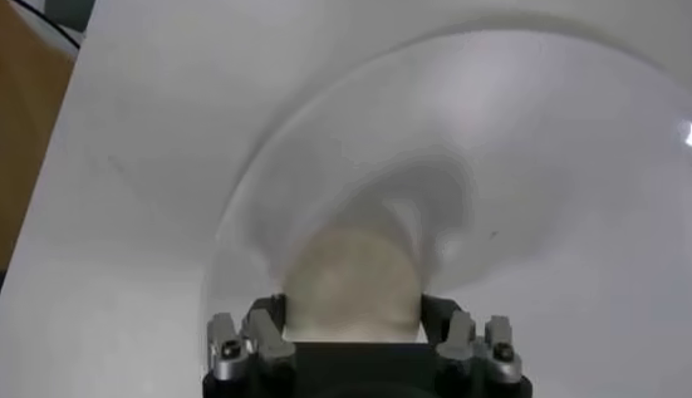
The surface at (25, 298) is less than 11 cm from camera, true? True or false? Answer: False.
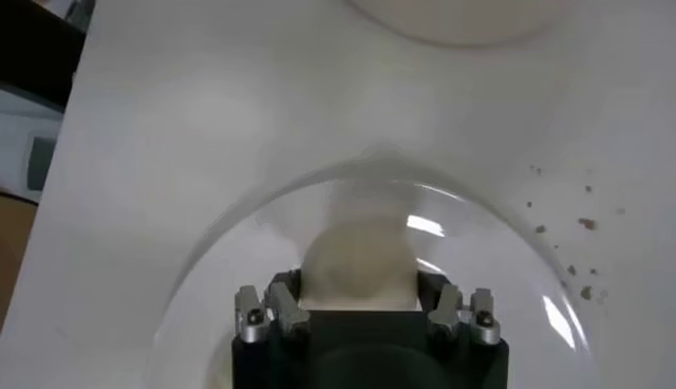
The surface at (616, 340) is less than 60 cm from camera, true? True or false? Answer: True.
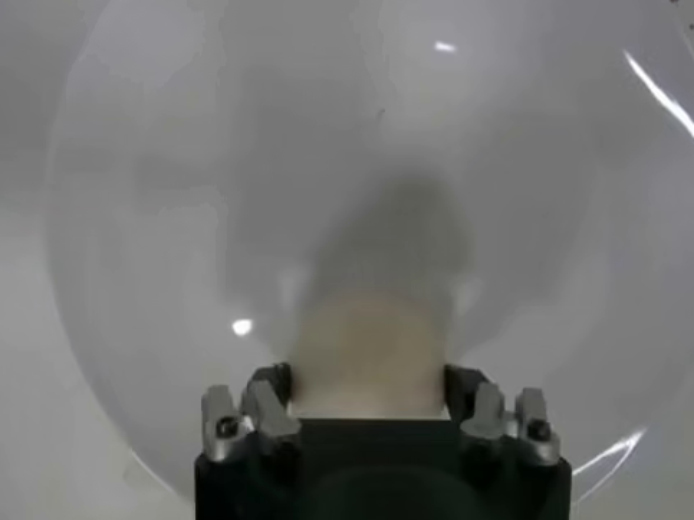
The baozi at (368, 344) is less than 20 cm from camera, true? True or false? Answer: False.
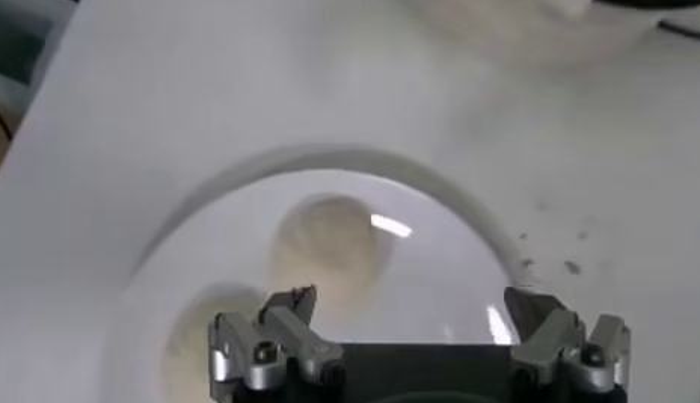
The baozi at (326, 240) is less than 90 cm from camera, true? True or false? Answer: True.
